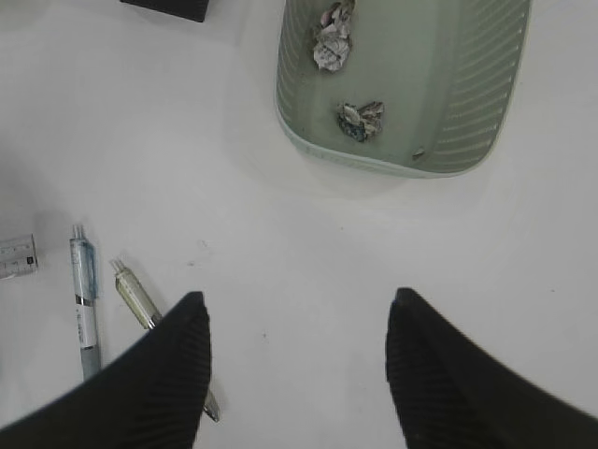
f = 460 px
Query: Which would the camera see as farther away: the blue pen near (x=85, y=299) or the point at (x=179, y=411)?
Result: The blue pen near (x=85, y=299).
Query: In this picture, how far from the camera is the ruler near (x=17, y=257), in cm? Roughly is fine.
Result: 36 centimeters.
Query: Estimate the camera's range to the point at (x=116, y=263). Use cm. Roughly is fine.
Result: 37 centimeters.
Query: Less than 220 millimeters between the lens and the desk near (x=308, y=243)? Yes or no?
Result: No.
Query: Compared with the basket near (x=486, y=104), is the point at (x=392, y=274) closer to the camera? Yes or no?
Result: No.
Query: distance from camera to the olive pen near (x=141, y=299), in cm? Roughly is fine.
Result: 36 centimeters.
